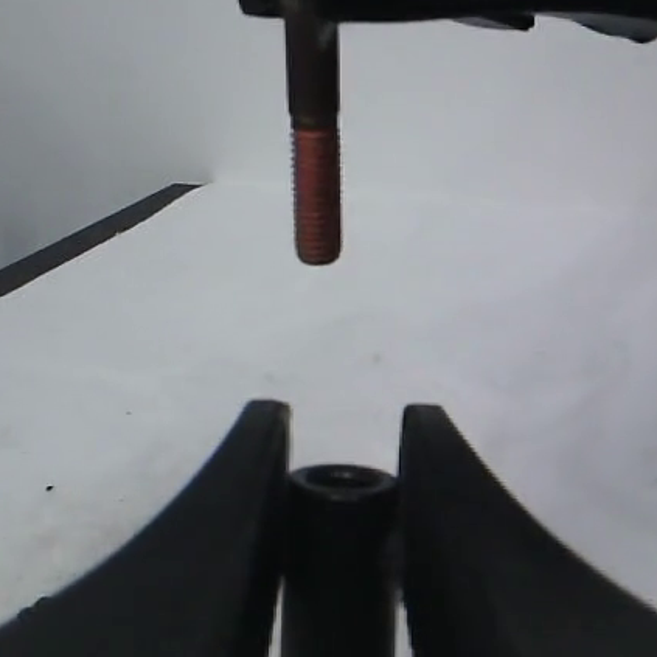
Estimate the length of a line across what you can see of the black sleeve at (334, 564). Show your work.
Physical size ~ 1.6 cm
Edge pixels: (287, 562), (397, 567)
Size in pixels = sqrt((397 - 287)**2 + (567 - 562)**2) = 110 px
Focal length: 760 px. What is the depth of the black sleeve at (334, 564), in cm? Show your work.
Distance from the camera = focal length * physical size / size in pixels = 760 * 1.6 / 110 = 11.1 cm
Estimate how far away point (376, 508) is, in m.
0.107
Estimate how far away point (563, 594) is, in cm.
7.0
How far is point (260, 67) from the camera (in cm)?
80.8
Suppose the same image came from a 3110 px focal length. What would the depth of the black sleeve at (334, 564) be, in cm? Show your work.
Distance from the camera = focal length * physical size / size in pixels = 3110 * 1.6 / 110 = 45.2 cm
